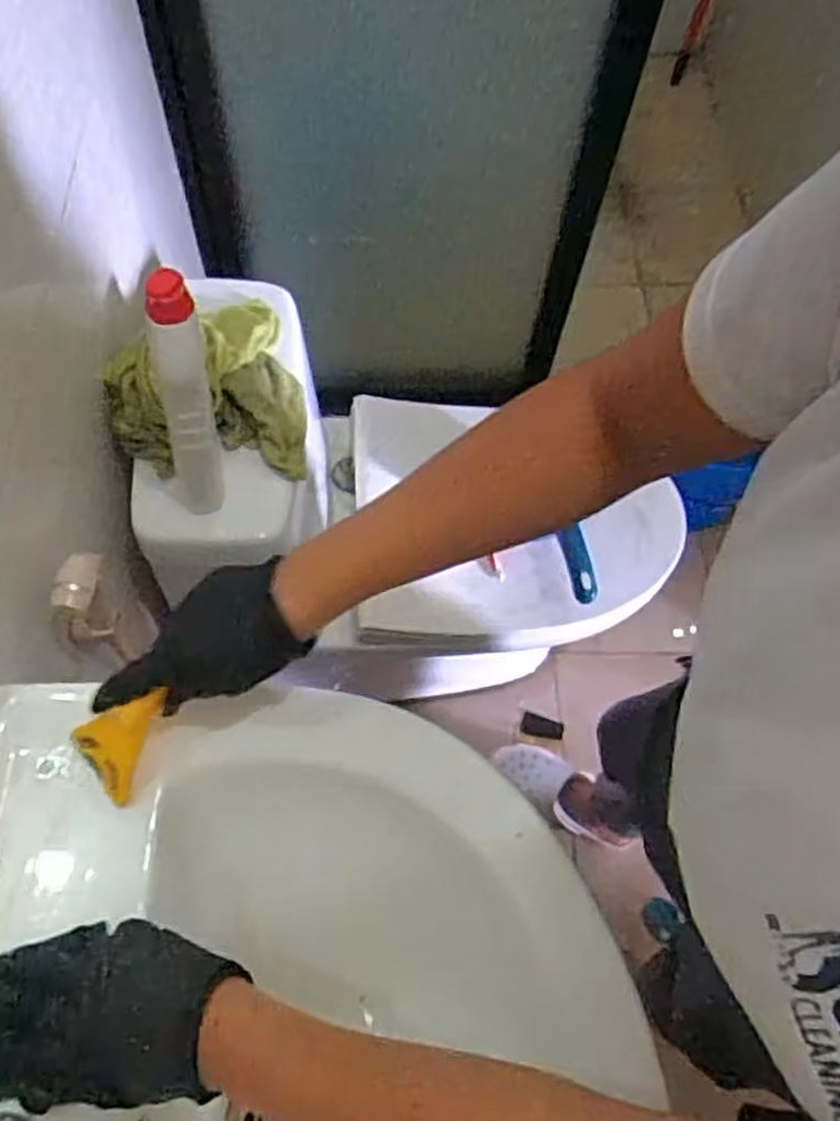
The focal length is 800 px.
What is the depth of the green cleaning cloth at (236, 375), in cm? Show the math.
Opposite edges: (104, 390), (303, 390)
Physical span ~ 20.7 cm
Span in pixels = 303 - 104 = 199 px
Depth = focal length * physical span / span in pixels = 800 * 20.7 / 199 = 83.2 cm
